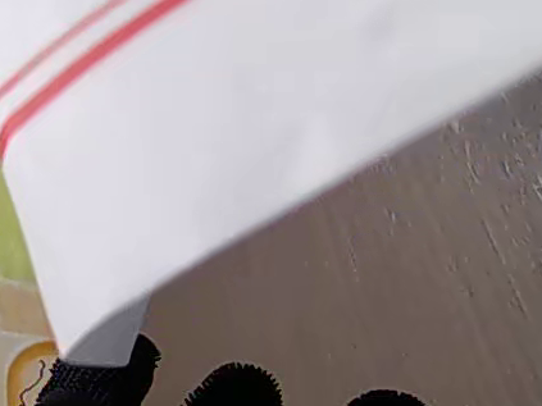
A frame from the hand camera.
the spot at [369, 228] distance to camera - 30.0 cm
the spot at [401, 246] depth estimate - 28.7 cm
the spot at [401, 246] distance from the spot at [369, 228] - 1.7 cm
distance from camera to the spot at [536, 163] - 25.1 cm
